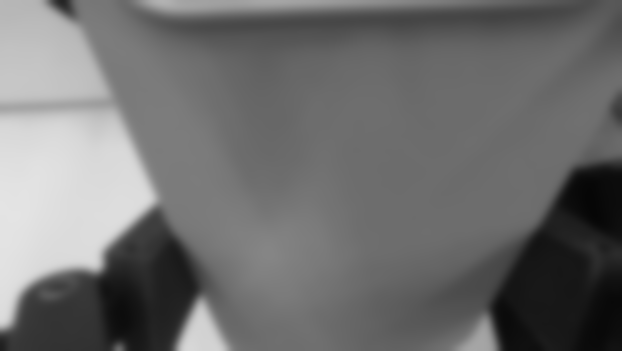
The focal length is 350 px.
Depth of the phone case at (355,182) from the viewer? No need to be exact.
54 mm
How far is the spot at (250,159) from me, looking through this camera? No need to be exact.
51 mm
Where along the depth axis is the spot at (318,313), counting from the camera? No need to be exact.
77 mm
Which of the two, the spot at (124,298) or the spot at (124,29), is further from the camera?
the spot at (124,298)
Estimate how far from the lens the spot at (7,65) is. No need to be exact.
208 mm
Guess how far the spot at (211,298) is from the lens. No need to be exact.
78 mm
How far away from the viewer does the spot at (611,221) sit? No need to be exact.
257 mm
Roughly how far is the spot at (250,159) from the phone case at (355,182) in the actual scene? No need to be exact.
16 mm
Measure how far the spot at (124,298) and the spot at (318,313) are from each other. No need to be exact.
40 mm
